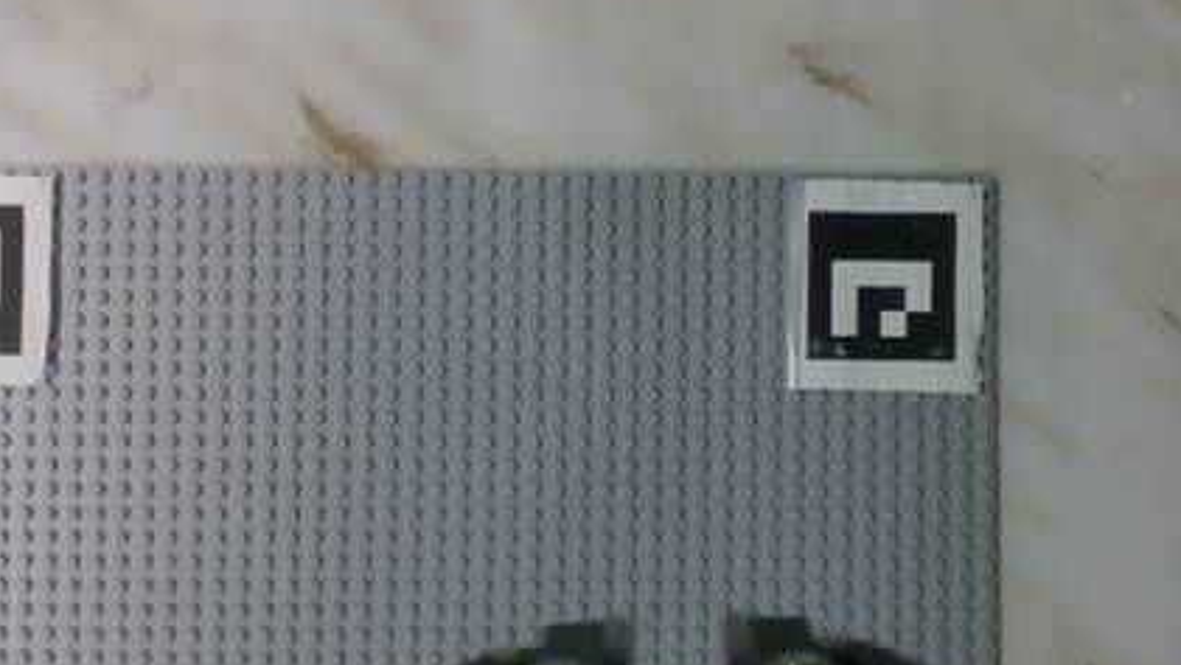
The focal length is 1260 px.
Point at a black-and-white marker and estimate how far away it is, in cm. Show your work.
Location: (890, 234)
Edge pixels: (885, 391), (890, 181)
Apparent size = sqrt((890 - 885)**2 + (391 - 181)**2) = 210 px
True size ~ 7.1 cm
Depth = focal length * true size / apparent size = 1260 * 7.1 / 210 = 42.6 cm
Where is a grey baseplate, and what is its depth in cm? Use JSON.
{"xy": [416, 427], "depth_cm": 42.6}
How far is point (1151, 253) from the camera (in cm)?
43.1
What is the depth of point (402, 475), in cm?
42.5
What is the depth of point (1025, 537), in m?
0.428
